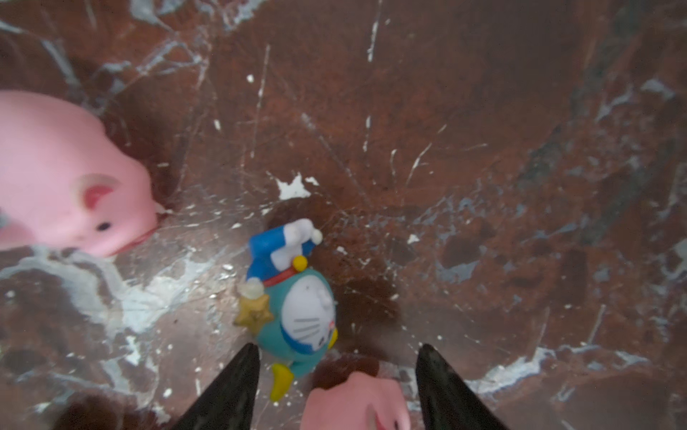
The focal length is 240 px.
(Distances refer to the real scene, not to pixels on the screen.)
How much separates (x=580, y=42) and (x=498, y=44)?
3.2cm

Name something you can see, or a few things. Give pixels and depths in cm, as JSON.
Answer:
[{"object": "pink pig", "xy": [357, 404], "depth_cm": 9.2}]

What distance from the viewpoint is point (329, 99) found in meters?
0.086

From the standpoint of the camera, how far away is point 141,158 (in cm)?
8.4

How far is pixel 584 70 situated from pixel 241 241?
144 millimetres

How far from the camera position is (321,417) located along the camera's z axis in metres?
0.093

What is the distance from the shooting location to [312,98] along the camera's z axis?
86 mm

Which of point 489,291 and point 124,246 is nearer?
point 124,246

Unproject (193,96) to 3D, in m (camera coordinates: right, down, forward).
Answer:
(-0.048, -0.038, 0.082)

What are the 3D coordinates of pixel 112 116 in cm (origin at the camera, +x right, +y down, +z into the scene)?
(-7.4, -3.1, 8.1)

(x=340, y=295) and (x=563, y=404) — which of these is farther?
(x=563, y=404)

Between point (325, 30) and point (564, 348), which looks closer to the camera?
point (325, 30)

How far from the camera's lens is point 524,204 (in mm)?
101

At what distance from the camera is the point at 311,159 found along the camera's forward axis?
0.090 metres

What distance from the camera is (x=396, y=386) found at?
0.101 metres

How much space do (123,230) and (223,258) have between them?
0.032m

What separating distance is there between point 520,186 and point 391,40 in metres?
0.074

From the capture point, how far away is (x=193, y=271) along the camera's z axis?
0.309ft
